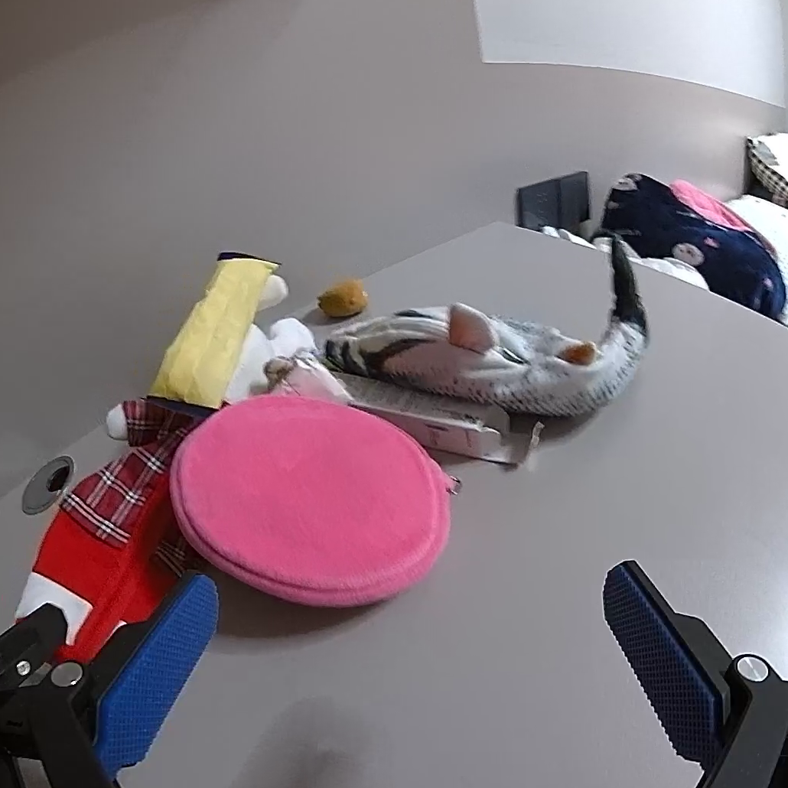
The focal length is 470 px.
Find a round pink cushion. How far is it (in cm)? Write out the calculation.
Location: (311, 501)
Opposite edges: (181, 445), (439, 554)
Apparent size = sqrt((439 - 181)**2 + (554 - 445)**2) = 280 px
Actual size ~ 12.5 cm
Depth = focal length * actual size / apparent size = 470 * 12.5 / 280 = 21.0 cm
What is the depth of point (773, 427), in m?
0.251
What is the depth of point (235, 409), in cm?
21.3
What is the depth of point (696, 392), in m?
0.287
